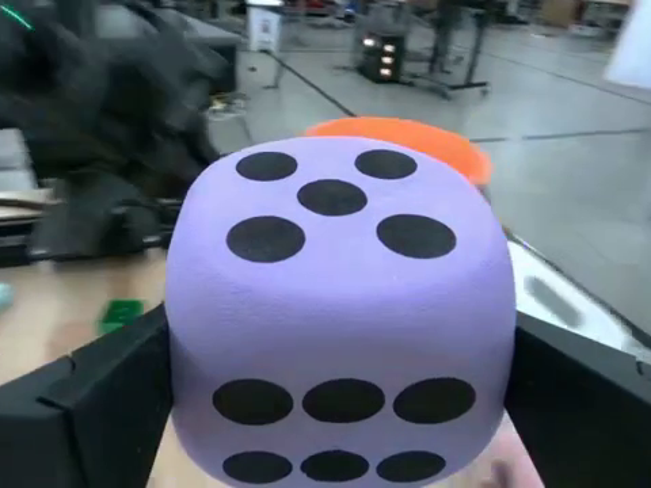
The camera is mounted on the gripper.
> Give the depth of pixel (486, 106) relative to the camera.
In camera coordinates, pixel (486, 106) has a depth of 447.0 centimeters.
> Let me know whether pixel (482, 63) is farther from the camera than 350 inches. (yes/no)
no
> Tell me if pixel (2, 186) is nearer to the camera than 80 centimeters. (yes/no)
no
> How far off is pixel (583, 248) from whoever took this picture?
The distance from the camera to pixel (583, 248) is 236.1 centimeters.
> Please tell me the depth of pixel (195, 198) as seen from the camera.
In this image, the depth of pixel (195, 198) is roughly 9.8 centimeters.
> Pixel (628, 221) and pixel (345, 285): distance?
The distance separating pixel (628, 221) and pixel (345, 285) is roughly 310.5 centimeters.
